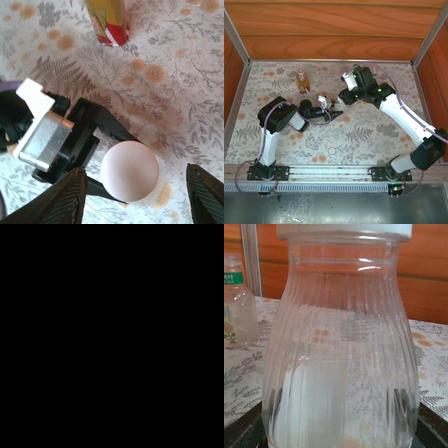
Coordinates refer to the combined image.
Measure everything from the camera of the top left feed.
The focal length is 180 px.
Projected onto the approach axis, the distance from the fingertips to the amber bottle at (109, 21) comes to 0.284 m.
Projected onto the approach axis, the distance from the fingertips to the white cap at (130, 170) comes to 0.020 m.
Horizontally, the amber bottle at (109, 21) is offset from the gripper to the left.
